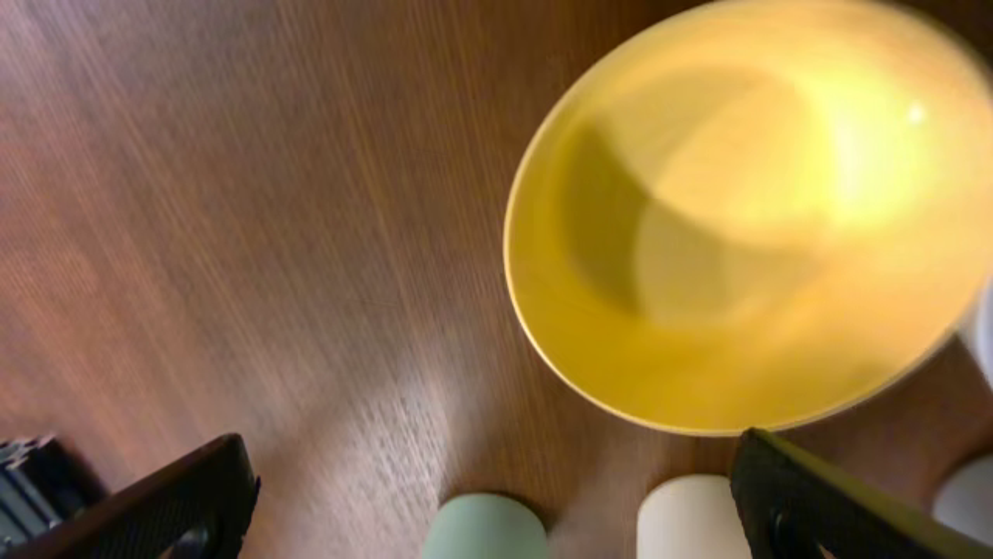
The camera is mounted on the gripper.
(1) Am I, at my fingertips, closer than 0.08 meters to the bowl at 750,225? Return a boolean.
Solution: false
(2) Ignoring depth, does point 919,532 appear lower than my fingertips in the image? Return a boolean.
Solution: true
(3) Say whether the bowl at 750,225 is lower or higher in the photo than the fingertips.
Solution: higher
